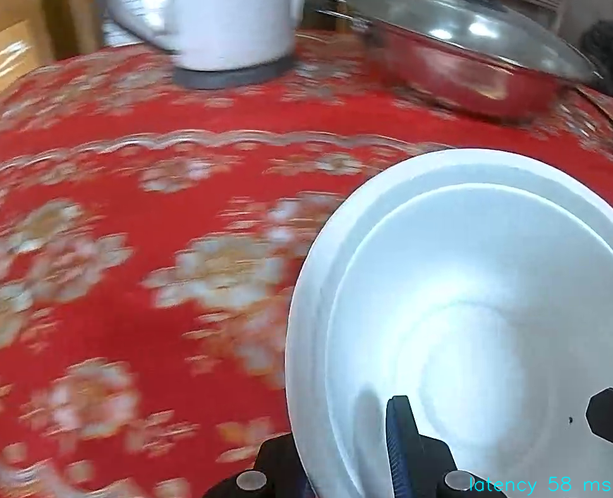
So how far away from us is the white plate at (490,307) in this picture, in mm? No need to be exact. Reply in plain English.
From the look of it, the white plate at (490,307) is 149 millimeters from the camera.
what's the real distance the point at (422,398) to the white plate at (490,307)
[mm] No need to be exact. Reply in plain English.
The real-world distance between the point at (422,398) and the white plate at (490,307) is approximately 49 millimeters.
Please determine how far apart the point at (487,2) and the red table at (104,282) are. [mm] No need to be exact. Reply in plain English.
The real-world distance between the point at (487,2) and the red table at (104,282) is approximately 412 millimeters.
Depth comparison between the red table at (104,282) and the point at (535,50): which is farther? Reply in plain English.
Measured from the camera, the farther of the red table at (104,282) and the point at (535,50) is the point at (535,50).
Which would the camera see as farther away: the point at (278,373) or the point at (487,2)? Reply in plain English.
For the point at (278,373) versus the point at (487,2), the deeper object is the point at (487,2).
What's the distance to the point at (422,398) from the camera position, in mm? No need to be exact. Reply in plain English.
The scene depth at the point at (422,398) is 134 millimeters.
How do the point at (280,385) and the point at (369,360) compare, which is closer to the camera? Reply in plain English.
Depth-wise, of the point at (280,385) and the point at (369,360), the nearer is the point at (369,360).
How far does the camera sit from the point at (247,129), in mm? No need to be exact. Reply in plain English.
The point at (247,129) sits 308 millimeters from the camera.
